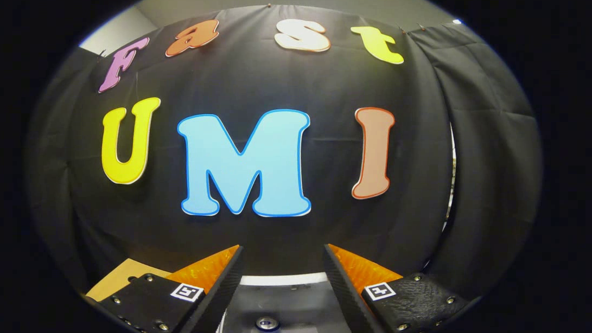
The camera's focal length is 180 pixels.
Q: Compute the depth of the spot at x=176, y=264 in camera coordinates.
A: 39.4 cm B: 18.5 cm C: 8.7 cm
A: A
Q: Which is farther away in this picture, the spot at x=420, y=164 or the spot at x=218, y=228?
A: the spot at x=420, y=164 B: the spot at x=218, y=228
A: A
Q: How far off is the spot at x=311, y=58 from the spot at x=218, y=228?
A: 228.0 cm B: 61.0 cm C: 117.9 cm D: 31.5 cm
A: B
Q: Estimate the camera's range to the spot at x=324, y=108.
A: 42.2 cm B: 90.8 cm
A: A
